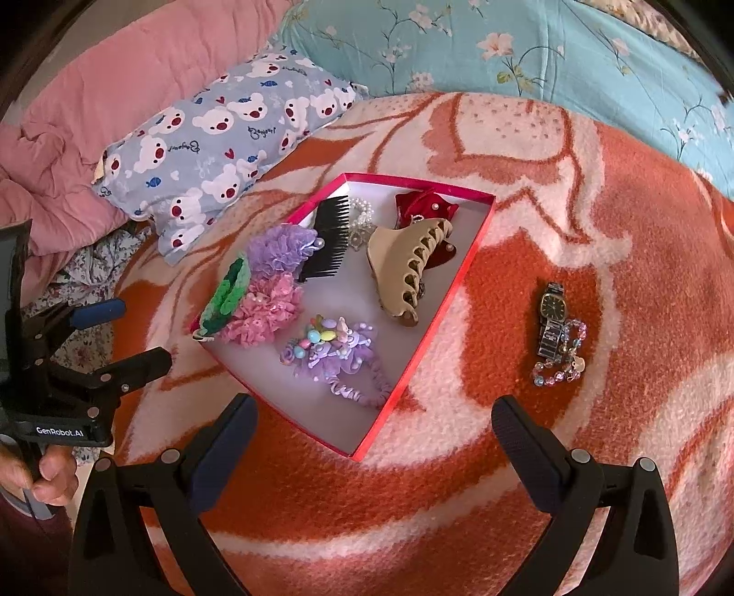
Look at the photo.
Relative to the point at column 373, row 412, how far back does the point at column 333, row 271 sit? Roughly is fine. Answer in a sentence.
Behind the point at column 373, row 412, at a greater camera distance, sits the point at column 333, row 271, by 70 mm.
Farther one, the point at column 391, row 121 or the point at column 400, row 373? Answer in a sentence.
Comparing how far the point at column 391, row 121 and the point at column 400, row 373 are from the camera, the farther is the point at column 391, row 121.
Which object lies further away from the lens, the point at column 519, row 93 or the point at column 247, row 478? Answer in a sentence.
Seen from the camera, of the point at column 519, row 93 and the point at column 247, row 478 the further one is the point at column 519, row 93.
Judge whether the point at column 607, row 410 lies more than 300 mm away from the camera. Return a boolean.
false
